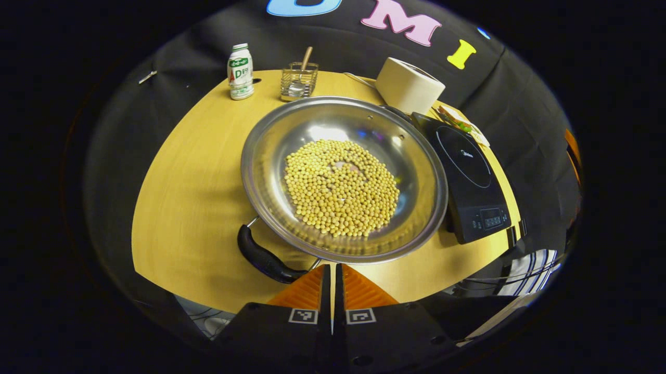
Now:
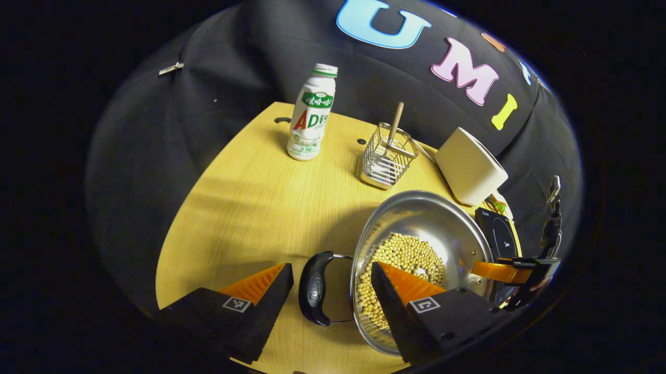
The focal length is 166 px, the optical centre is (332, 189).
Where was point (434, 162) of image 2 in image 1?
[373, 88]
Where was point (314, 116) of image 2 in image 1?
[238, 71]
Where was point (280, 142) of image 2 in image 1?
[228, 94]
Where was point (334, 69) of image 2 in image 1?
[244, 43]
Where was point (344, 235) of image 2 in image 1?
hidden
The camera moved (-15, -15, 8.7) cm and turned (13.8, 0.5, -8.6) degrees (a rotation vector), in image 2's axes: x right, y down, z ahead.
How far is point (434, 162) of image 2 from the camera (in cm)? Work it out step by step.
Same point in image 1: (373, 88)
Lens distortion: too large to triangulate
Estimated depth ≈ 47.9 cm
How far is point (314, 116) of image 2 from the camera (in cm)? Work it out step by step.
Same point in image 1: (238, 71)
Lens distortion: too large to triangulate
Estimated depth ≈ 22.3 cm
